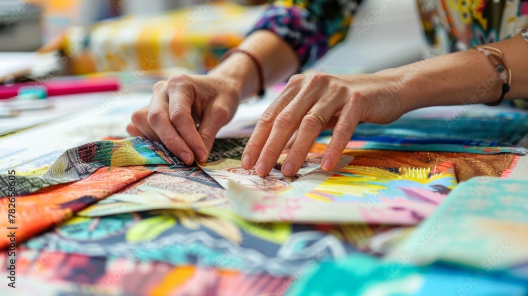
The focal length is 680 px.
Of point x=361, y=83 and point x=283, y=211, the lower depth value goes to point x=283, y=211.
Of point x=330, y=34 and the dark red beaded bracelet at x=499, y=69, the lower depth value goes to the dark red beaded bracelet at x=499, y=69.
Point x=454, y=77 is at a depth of 690 mm.
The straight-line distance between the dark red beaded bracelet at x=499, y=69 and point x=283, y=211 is 304 mm.
